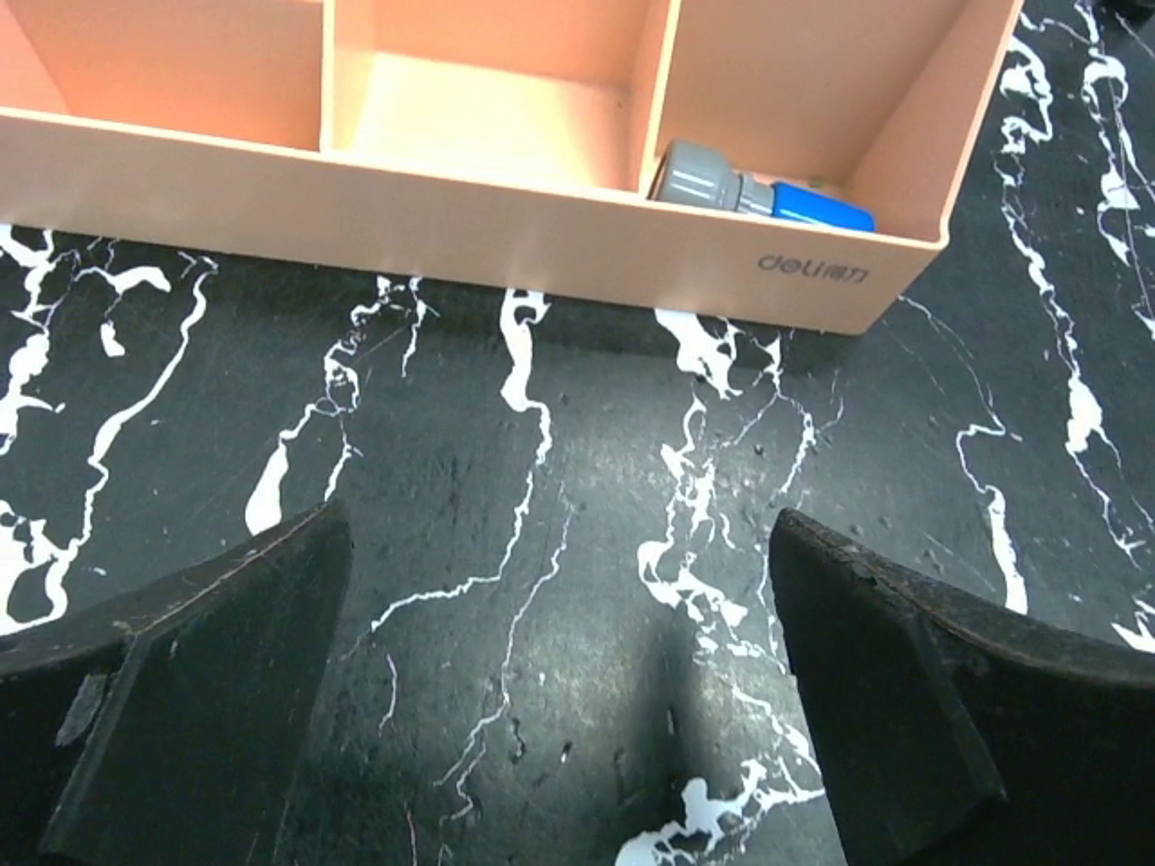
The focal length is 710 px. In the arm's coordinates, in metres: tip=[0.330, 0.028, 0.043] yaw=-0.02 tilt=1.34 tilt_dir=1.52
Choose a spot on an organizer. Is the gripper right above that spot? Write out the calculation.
Organizer: at (452, 139)
Where the gripper would land: (538, 570)
Offset right in the picture: about -0.031 m
Offset up in the picture: about 0.115 m
Picture right, in the arm's axes = (cos(yaw), sin(yaw)) = (cos(-0.02), sin(-0.02)) = (1.000, -0.020)
Picture up, in the arm's axes = (-sin(yaw), cos(yaw)) = (0.020, 1.000)
Move = offset right * picture right + offset up * picture up = -0.031 * (1.000, -0.020) + 0.115 * (0.020, 1.000) = (-0.029, 0.116) m
Target = tip + move = (0.330, 0.028) + (-0.029, 0.116) = (0.301, 0.144) m
Length of the move = sqrt((-0.029)^2 + 0.116^2) = 0.120 m
Lined up (within 0.02 m)? 0.120 >= 0.02, so no
